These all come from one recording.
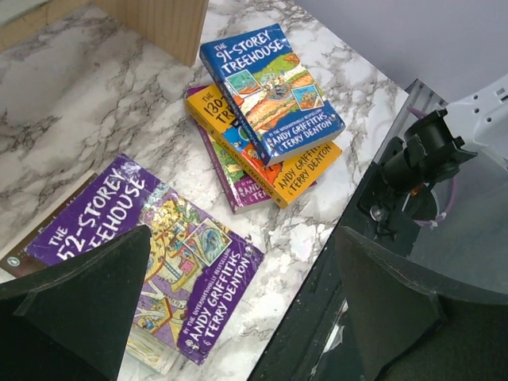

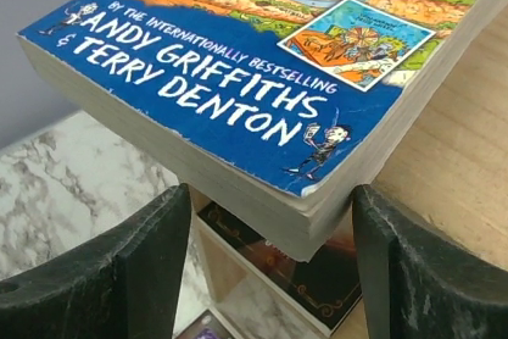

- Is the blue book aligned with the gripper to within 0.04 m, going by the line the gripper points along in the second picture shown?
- yes
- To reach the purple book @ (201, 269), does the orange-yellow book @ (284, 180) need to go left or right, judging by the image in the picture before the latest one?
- left
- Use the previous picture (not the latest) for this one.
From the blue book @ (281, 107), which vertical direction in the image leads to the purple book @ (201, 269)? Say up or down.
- down
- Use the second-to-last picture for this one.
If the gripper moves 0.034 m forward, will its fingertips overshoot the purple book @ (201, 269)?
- no
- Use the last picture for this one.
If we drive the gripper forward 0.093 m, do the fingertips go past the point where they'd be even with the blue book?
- yes
